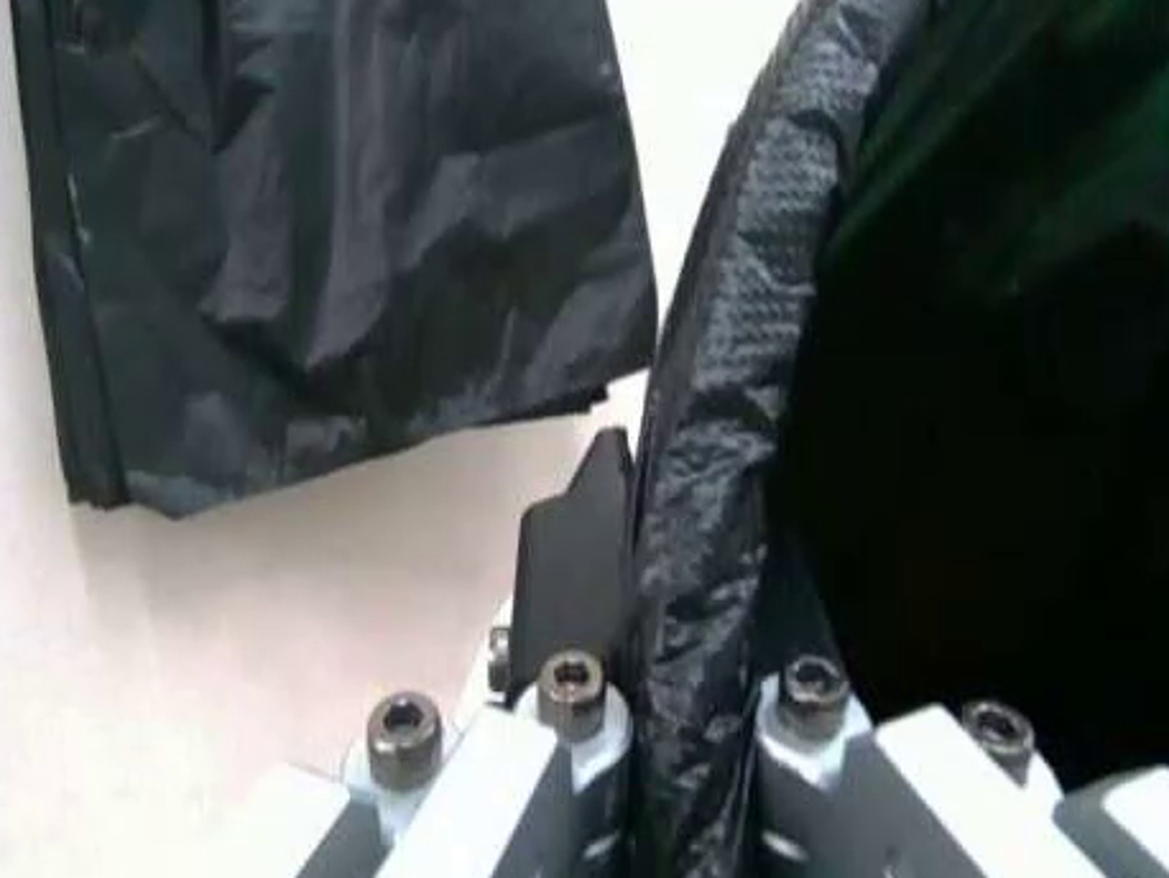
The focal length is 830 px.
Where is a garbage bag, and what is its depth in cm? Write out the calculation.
Pixel: (338, 197)
Opposite edges: (32, 195), (629, 130)
Size in pixels = √((629 - 32)² + (195 - 130)²) = 601 px
True size ≈ 28.6 cm
Depth = focal length × true size / size in pixels = 830 × 28.6 / 601 = 39.5 cm
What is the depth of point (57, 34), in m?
0.377
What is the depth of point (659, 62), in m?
0.615
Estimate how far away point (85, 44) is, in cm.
38.6
